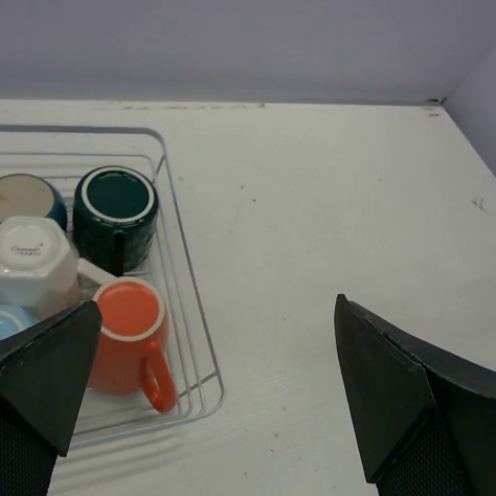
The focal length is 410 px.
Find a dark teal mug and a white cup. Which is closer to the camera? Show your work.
Dark teal mug: at (115, 213), depth: about 38.5 cm
White cup: at (29, 269), depth: about 30.4 cm
Comparison: 30.4 < 38.5
Closer to the camera: white cup
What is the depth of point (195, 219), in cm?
53.8
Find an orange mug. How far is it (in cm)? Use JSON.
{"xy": [129, 363], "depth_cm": 32.6}
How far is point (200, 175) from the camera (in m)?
0.581
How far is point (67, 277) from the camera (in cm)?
32.7
